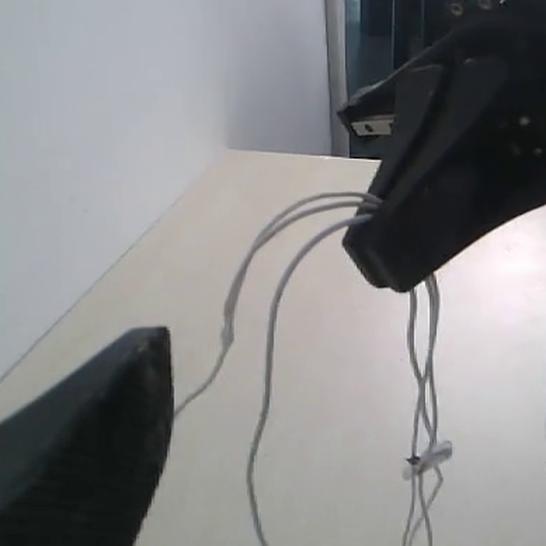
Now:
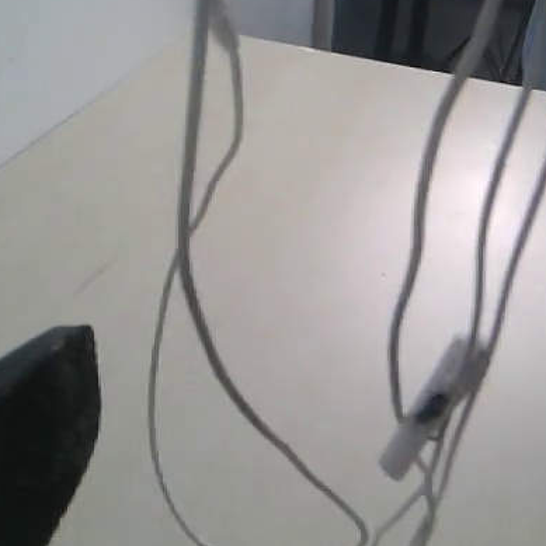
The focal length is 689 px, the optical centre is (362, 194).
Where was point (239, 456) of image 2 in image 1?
[294, 521]
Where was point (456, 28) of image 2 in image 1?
hidden
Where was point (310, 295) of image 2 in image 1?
[343, 382]
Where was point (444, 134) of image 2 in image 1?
hidden
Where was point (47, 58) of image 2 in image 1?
[114, 200]
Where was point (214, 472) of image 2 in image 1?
[275, 535]
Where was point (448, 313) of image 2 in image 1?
[458, 387]
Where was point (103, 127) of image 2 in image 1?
[161, 250]
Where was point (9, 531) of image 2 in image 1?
on the gripper
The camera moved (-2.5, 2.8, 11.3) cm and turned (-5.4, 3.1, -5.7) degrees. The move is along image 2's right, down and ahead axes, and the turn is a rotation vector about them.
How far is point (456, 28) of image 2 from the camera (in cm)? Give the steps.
Match in image 1: hidden, so can't triangulate
Estimated depth ≈ 329.5 cm
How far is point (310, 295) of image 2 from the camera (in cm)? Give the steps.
Match in image 1: (343, 382)
Lens distortion: small
Without the rotation = (343, 382) rotated by (5.4, -3.1, 5.7) degrees = (291, 310)
Disparity in x = 291 - 310 = -19 px
Pixels from centre = 291 - 362 = -71 px
Depth = (focal length · move right - pixels from centre · move ahead) / disparity = (689 · (-2.5) - (-71) · 11.3) / (-19) = (-1722.5 - (-802.3)) / (-19) = -920.2 / (-19) = 48.4 cm
